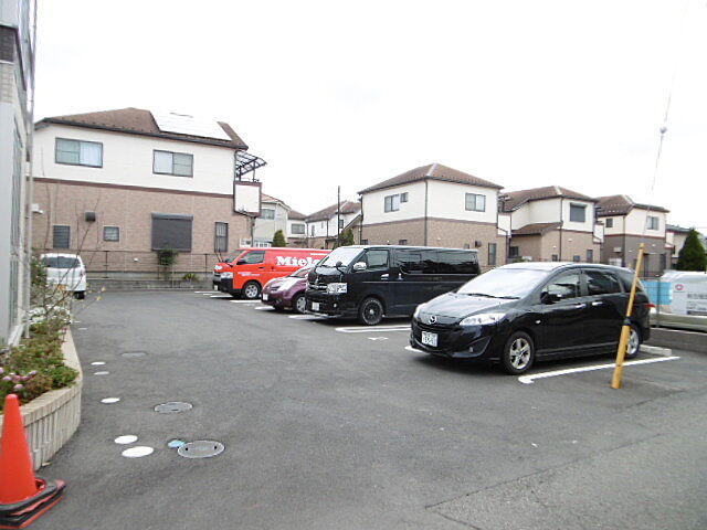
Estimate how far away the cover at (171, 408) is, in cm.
487.7
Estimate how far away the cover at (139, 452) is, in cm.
382.9
